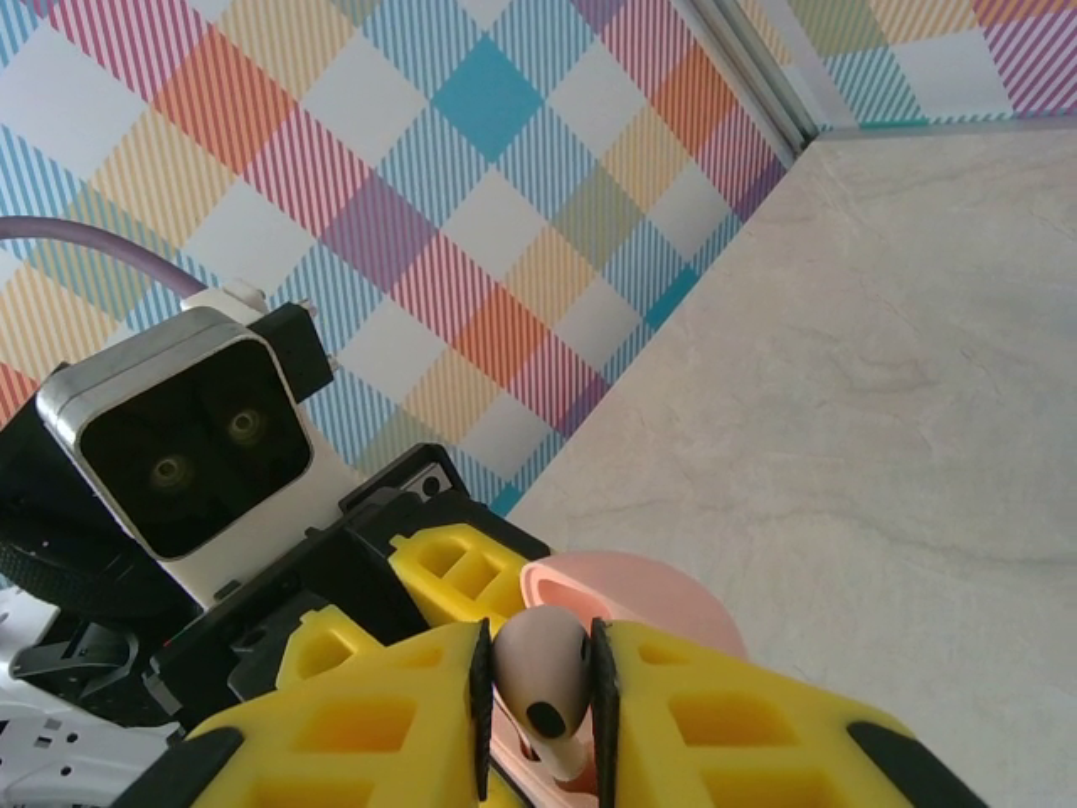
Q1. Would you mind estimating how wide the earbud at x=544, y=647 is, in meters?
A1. approximately 0.011 m

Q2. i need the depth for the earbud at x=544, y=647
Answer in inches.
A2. approximately 3.2 in

